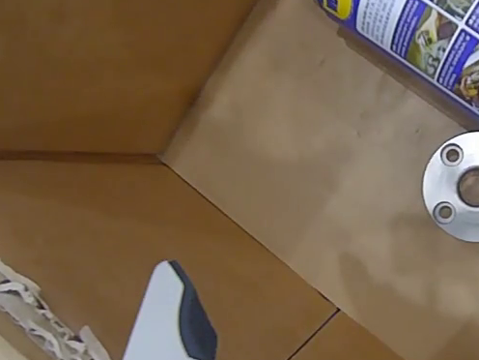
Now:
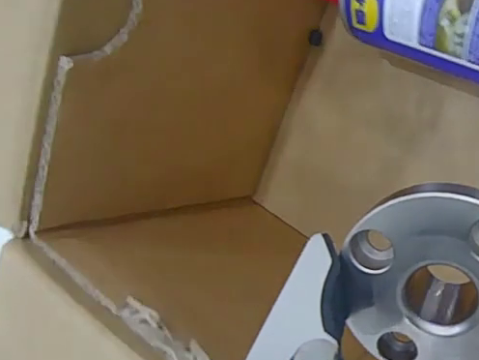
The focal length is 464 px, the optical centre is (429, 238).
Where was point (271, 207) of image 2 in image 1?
[183, 172]
